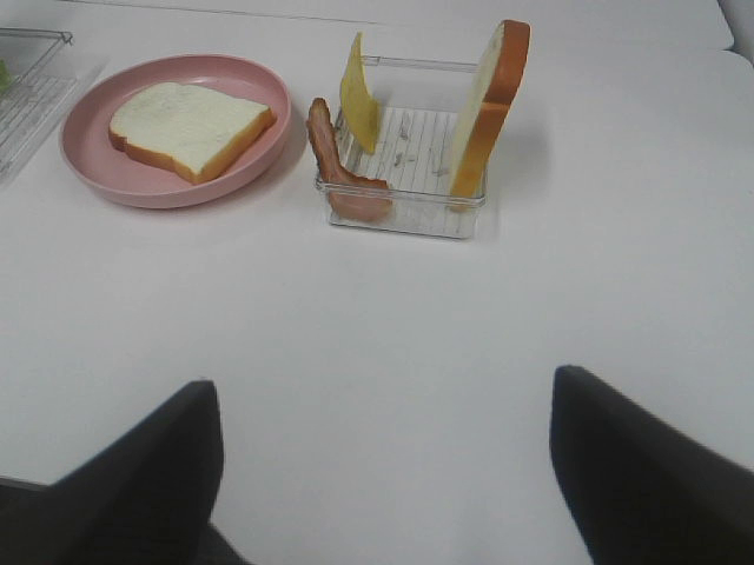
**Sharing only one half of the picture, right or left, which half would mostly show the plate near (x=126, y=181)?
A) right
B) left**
B

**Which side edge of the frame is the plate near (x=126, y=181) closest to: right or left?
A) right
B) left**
B

